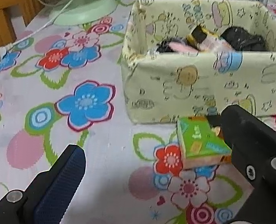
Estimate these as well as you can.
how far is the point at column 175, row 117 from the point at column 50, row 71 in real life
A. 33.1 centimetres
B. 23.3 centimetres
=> B
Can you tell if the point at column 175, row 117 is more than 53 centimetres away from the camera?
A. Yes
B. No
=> B
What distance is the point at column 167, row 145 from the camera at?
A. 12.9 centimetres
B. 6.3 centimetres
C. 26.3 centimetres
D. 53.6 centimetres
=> C
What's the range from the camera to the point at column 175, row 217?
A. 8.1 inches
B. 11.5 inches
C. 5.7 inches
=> A
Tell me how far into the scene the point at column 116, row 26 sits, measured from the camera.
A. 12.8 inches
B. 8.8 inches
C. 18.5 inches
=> C
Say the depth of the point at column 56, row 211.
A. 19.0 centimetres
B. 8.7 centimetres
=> B
